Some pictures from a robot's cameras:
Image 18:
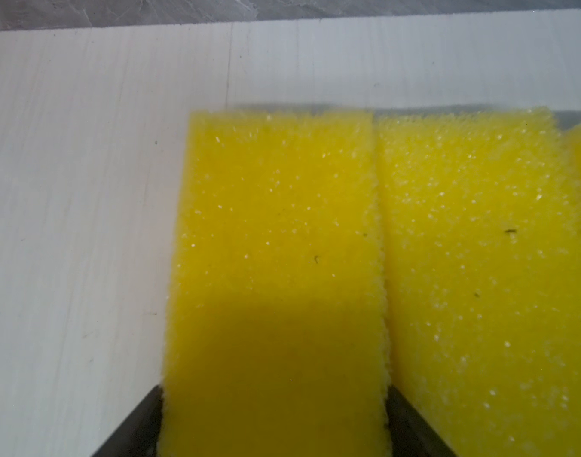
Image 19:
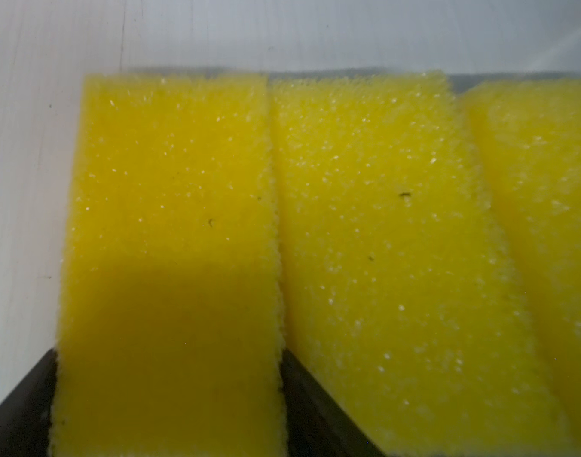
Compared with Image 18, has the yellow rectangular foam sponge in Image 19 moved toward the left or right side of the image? Left.
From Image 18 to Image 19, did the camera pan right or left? Right.
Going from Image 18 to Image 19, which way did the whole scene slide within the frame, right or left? Left.
